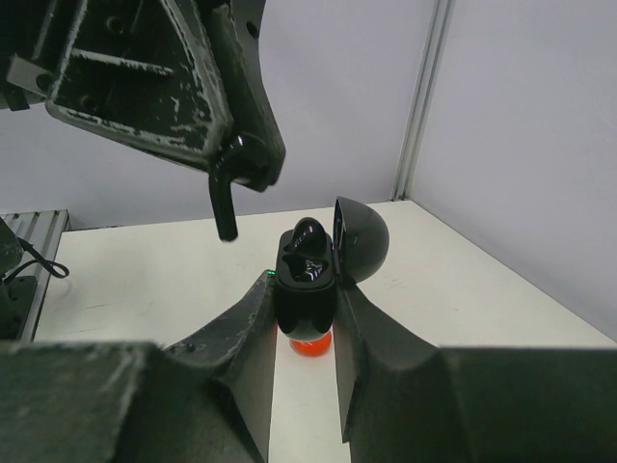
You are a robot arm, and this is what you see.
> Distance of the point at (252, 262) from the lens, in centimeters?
58.7 centimeters.
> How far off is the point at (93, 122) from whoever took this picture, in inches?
It's roughly 5.0 inches from the lens.
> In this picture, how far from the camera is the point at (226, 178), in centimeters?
Roughly 10.2 centimeters from the viewpoint.
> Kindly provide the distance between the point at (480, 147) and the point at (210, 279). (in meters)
The distance is about 0.551 meters.
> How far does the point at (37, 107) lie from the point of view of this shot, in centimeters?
It's roughly 58.6 centimeters from the lens.
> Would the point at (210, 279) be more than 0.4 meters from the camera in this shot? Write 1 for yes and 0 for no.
1
